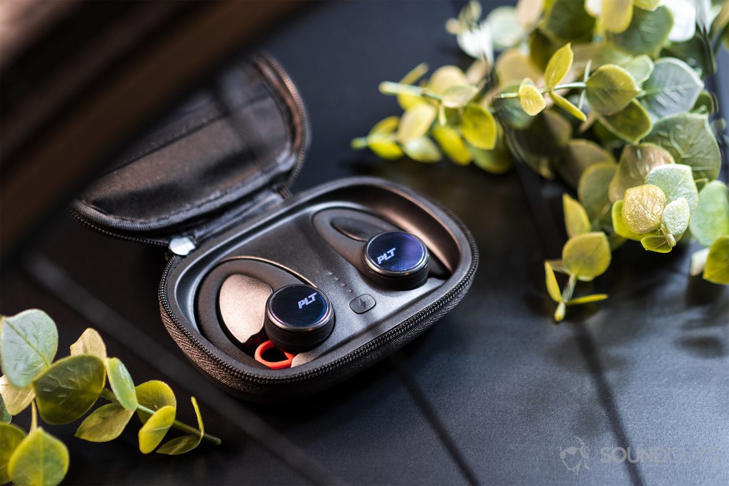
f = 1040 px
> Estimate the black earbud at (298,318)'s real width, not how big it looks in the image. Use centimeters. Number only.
2
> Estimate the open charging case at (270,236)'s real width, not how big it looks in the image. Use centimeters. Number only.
9
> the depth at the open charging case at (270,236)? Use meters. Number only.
0.35
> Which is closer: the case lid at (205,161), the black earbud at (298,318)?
black earbud
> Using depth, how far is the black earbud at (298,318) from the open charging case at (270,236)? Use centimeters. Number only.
5
